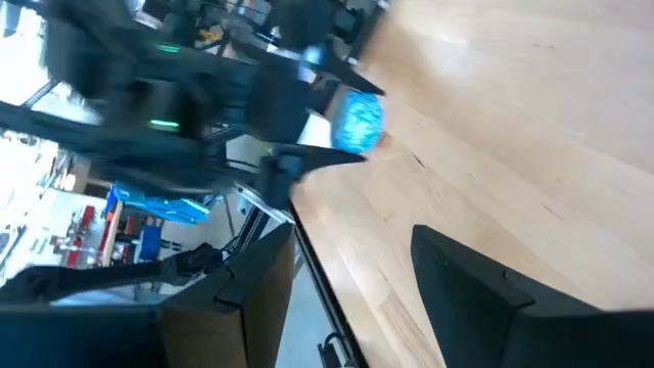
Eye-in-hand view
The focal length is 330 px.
Input: Is the surface at (x=54, y=56) nearer than 10cm to the camera or not? Yes or no?
Output: No.
Input: I want to know how far the surface at (x=522, y=192) is from the camera. (Unit: centimetres) No need to be exact.
Output: 30cm.
Input: How far off is the surface at (x=631, y=42) from whoever took this picture in centimetres? No need to be exact.
Output: 26cm.
Input: Estimate depth: the surface at (x=354, y=299). (Unit: centimetres) No need to be exact.
Output: 46cm.
Input: Which of the surface at (x=76, y=178) and the surface at (x=340, y=195) is at the greater distance from the camera?
Output: The surface at (x=76, y=178).
Input: the surface at (x=59, y=253) further than 1000cm from cam
Yes or no?
Output: No.
Input: Tell me how far it is between the surface at (x=340, y=195) and the surface at (x=76, y=178). (Unit: centimetres) No need to be exact.
Output: 514cm.
